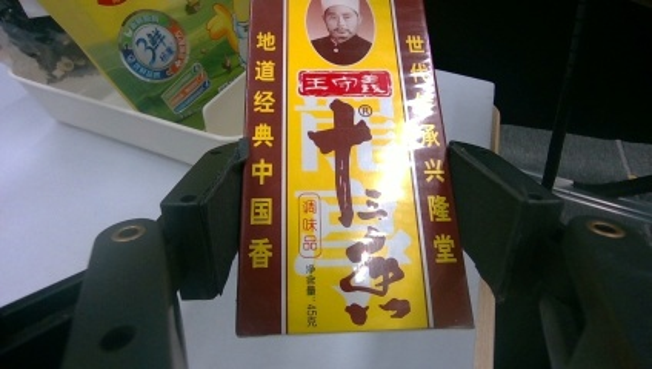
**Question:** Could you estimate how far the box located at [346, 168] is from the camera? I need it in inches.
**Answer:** 3.4 inches.

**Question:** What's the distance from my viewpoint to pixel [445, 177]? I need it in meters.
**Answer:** 0.087 meters.

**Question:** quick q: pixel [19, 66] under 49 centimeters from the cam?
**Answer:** Yes.

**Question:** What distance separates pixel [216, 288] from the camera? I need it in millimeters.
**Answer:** 69 millimeters.

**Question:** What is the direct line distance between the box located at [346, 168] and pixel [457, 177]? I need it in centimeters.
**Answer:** 2.8 centimeters.

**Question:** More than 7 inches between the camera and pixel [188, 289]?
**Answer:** No.

